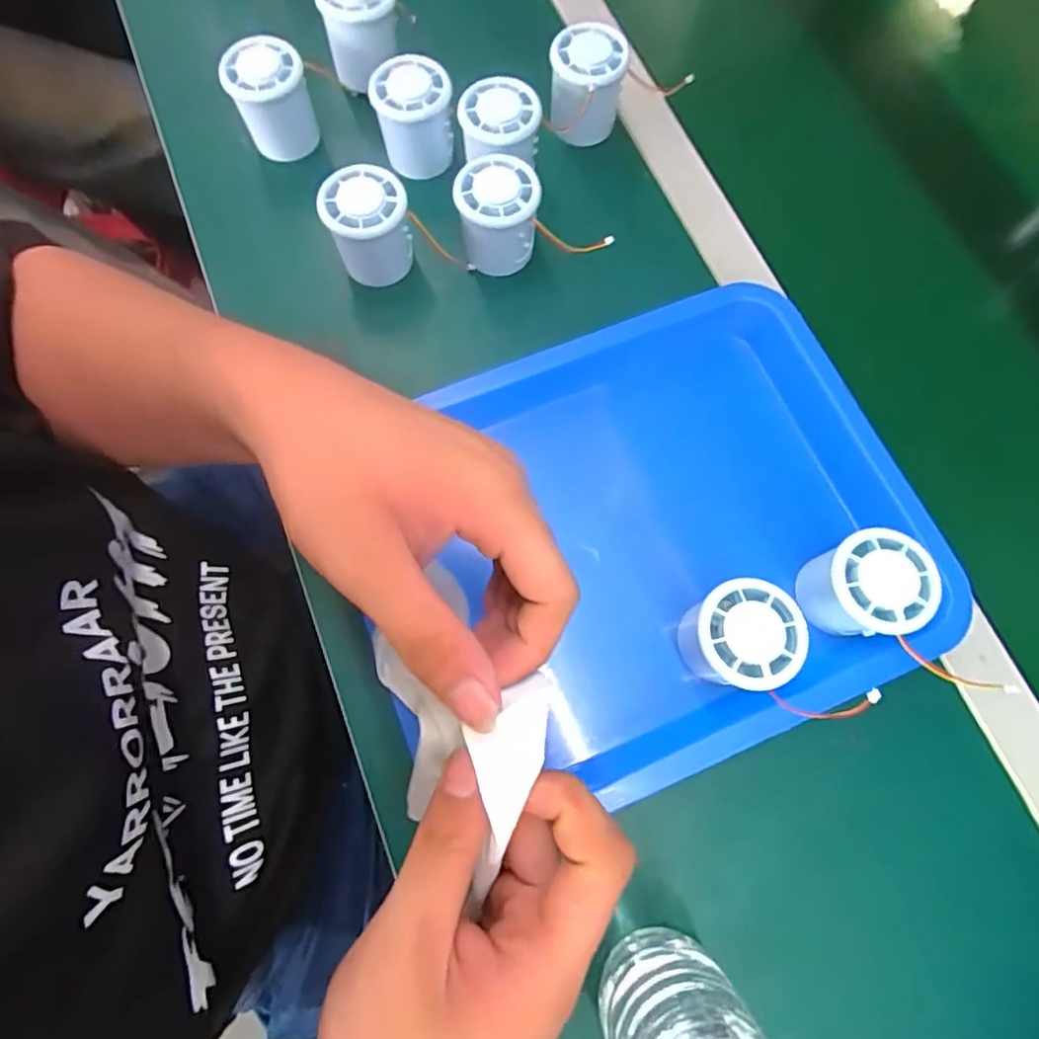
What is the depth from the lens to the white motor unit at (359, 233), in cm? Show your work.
Edge pixels: (367, 163), (367, 287)
Real size across the view ~ 8.6 cm
Size in the image = 287 - 163 = 124 px
Focal length ~ 580 px
Depth = focal length * real size / size in the image = 580 * 8.6 / 124 = 40.2 cm
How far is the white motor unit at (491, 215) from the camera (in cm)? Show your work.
Edge pixels: (497, 153), (497, 277)
Real size across the view ~ 8.8 cm
Size in the image = 277 - 153 = 124 px
Depth = focal length * real size / size in the image = 580 * 8.8 / 124 = 41.2 cm
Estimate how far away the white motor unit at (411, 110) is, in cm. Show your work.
Edge pixels: (397, 55), (436, 177)
Real size across the view ~ 9.6 cm
Size in the image = sqrt((436 - 397)**2 + (177 - 55)**2) = 128 px
Depth = focal length * real size / size in the image = 580 * 9.6 / 128 = 43.5 cm
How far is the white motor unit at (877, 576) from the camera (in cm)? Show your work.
Edge pixels: (795, 582), (942, 582)
Real size across the view ~ 8.5 cm
Size in the image = 942 - 795 = 147 px
Depth = focal length * real size / size in the image = 580 * 8.5 / 147 = 33.5 cm
